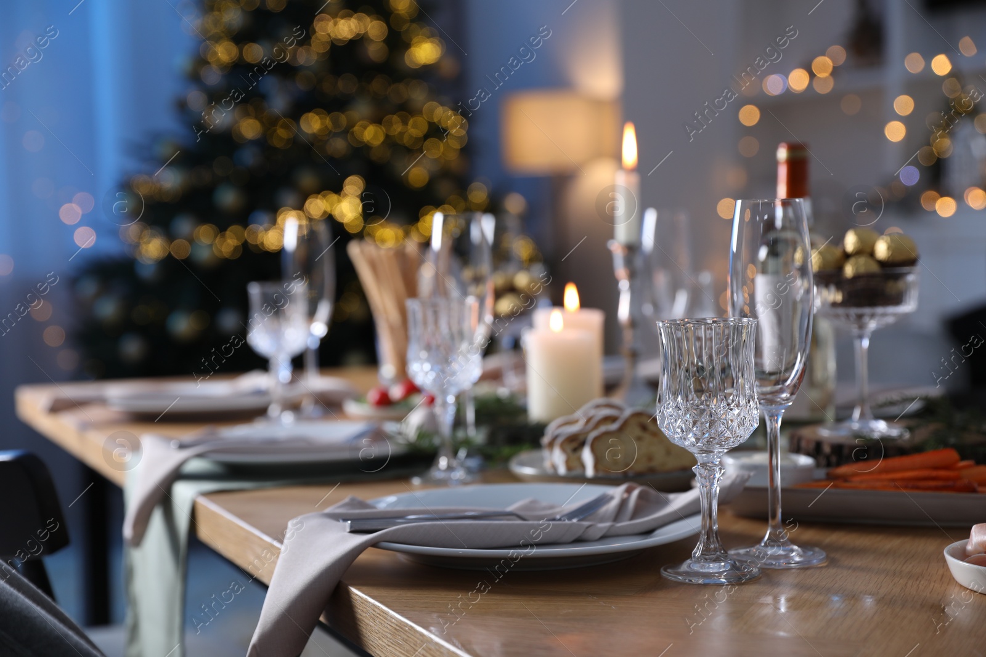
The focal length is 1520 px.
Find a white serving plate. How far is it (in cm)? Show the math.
Position in the image: (542, 552)
Endpoints: (371, 502), (693, 534)
Apparent size = sqrt((693 - 371)^2 + (534 - 502)^2) = 324 px
True size: about 22.1 cm
Distance = focal length * true size / apparent size = 1520 * 22.1 / 324 = 103.7 cm
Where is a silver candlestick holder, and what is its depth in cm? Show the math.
Position in the image: (629, 322)
Endpoints: (621, 243), (635, 405)
Apparent size = sqrt((635 - 621)^2 + (405 - 243)^2) = 163 px
True size: about 17.5 cm
Distance = focal length * true size / apparent size = 1520 * 17.5 / 163 = 163.2 cm
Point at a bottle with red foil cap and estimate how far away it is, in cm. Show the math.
Position in the image: (821, 327)
Endpoints: (793, 144), (823, 420)
Apparent size = sqrt((823 - 793)^2 + (420 - 144)^2) = 278 px
True size: about 26.8 cm
Distance = focal length * true size / apparent size = 1520 * 26.8 / 278 = 146.5 cm
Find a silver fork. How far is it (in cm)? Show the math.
Position in the image: (505, 514)
Endpoints: (339, 520), (611, 499)
Apparent size = sqrt((611 - 339)^2 + (520 - 499)^2) = 273 px
True size: about 18.8 cm
Distance = focal length * true size / apparent size = 1520 * 18.8 / 273 = 104.7 cm
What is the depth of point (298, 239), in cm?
178.9
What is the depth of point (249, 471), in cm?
137.8
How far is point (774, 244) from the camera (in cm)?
103.6
